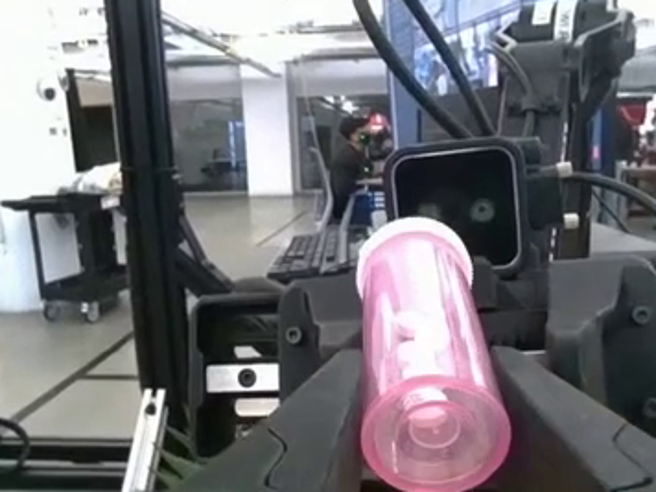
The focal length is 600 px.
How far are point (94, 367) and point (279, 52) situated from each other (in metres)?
2.842

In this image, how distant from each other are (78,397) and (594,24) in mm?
3027

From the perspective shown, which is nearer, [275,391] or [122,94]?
[275,391]

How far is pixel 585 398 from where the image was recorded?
8.1 cm

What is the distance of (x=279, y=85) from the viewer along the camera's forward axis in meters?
4.734

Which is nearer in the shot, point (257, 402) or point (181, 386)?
point (257, 402)

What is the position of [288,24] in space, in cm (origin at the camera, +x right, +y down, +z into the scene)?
(-30.0, -173.0, 480.1)

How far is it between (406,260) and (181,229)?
17.19 inches

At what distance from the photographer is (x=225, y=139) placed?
4.911 m

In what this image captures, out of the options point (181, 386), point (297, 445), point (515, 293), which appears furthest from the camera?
point (181, 386)

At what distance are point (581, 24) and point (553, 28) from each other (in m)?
0.018

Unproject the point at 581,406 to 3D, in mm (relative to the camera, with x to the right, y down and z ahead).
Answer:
(34, 22, 78)

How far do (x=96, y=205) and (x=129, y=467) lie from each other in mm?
3734

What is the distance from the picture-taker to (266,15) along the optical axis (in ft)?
15.728

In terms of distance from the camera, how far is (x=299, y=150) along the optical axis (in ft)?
15.885

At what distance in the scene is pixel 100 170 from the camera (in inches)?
158.99

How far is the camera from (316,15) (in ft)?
15.649

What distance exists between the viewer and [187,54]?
4797 millimetres

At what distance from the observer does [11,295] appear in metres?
4.132

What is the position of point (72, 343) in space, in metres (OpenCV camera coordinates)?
(-1.548, 0.600, 3.710)

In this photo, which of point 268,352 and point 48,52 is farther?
point 48,52

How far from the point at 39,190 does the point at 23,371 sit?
52.27 inches

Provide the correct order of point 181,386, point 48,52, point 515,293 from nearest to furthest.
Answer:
point 515,293 < point 181,386 < point 48,52
